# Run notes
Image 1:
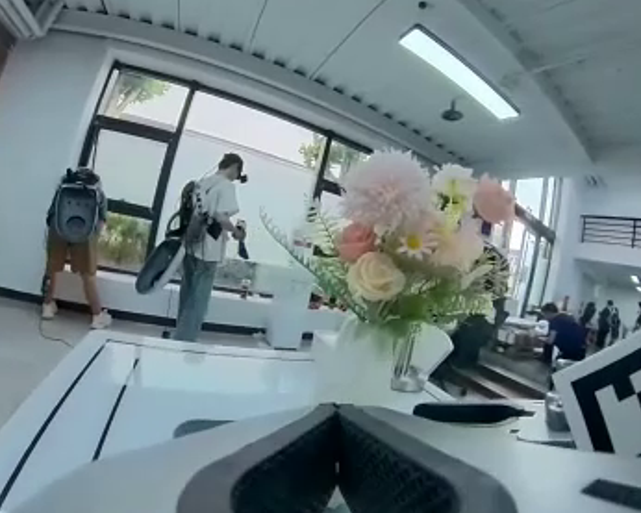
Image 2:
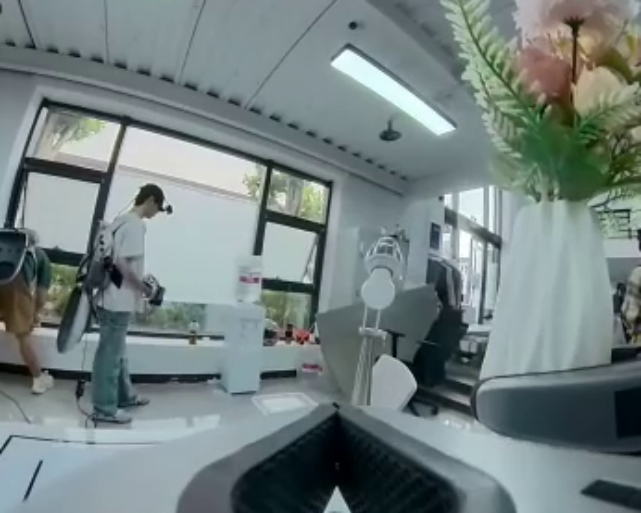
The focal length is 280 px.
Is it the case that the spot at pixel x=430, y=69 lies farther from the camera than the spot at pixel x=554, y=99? Yes
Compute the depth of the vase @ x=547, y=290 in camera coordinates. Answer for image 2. 0.4 ft
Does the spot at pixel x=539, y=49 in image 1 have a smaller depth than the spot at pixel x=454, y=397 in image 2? Yes
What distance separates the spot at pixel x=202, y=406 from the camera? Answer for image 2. 6.7 ft
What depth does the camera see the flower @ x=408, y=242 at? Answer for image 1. 0.7 ft
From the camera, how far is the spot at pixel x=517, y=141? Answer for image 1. 9.1 ft
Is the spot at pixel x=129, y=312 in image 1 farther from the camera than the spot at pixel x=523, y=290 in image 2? Yes
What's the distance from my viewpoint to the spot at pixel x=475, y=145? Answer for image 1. 10.6 ft
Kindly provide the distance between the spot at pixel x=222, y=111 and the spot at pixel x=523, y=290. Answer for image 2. 10.2 ft
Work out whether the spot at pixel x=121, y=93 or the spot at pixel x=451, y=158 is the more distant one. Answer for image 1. The spot at pixel x=451, y=158
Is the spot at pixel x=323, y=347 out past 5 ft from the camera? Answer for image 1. No
